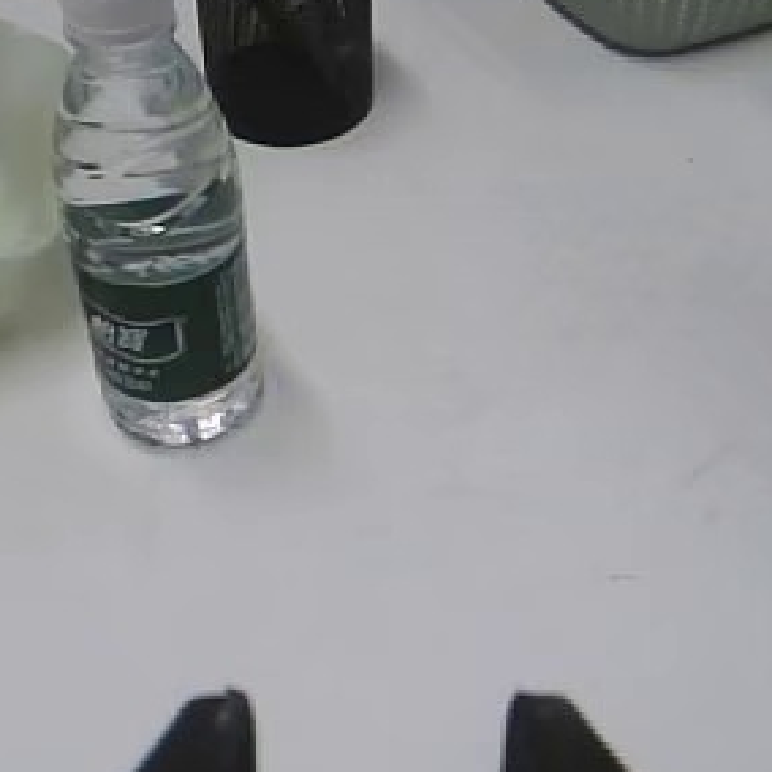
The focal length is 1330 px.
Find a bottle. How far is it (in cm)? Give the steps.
Pixel: (148, 188)
Edge pixels: (62, 206), (237, 181)
Size in pixels = √((237 − 62)² + (206 − 181)²) = 177 px
Real size ≈ 5.5 cm
Depth = focal length × real size / size in pixels = 1330 × 5.5 / 177 = 41.3 cm
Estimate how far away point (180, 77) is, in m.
0.400
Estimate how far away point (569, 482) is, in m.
0.467
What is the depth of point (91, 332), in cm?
45.5
